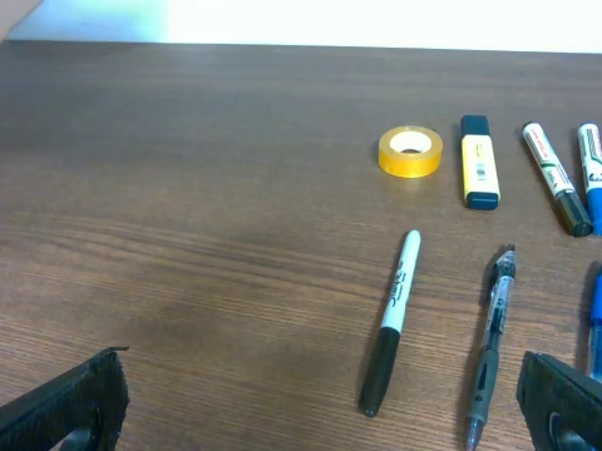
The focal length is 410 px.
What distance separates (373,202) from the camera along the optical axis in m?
0.329

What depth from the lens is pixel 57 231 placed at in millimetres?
347

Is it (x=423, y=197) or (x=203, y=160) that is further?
(x=203, y=160)

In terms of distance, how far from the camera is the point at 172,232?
33.0 centimetres

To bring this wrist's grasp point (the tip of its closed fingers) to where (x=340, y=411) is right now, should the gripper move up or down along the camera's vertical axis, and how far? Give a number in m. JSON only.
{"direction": "down", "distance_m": 0.065}

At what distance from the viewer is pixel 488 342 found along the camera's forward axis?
22.5 centimetres

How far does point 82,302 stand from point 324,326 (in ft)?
0.554

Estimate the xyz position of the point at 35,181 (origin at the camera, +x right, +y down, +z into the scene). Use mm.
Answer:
(-252, -43, 402)

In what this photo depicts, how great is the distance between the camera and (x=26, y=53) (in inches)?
26.09

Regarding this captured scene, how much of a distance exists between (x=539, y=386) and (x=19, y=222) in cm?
40.2

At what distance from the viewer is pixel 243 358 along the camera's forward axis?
0.244 meters

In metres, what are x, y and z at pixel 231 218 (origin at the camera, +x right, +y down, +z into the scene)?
(-0.055, -0.006, 0.334)

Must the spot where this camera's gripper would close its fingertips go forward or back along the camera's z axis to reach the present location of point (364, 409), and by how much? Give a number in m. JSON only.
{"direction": "forward", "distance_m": 0.114}

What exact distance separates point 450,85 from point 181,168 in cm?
31.3

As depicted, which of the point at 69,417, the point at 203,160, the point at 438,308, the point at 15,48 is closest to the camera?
the point at 69,417

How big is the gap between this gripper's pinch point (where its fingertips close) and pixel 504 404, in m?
0.163

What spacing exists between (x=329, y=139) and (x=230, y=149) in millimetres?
99

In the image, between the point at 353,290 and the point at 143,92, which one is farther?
the point at 143,92

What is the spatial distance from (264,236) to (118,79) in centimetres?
38.4

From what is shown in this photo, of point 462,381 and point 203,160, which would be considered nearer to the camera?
point 462,381

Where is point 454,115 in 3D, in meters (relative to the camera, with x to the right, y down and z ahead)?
(0.160, -0.114, 0.412)

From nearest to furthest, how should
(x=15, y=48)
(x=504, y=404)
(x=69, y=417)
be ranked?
(x=69, y=417) → (x=504, y=404) → (x=15, y=48)

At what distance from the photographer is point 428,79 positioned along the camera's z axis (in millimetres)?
475

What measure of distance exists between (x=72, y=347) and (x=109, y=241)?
94 millimetres

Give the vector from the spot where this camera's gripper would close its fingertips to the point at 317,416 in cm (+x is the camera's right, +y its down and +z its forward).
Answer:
(0.4, 6.7, 12.0)

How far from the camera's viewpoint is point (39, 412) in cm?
6.9

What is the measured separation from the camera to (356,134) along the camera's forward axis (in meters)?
0.404
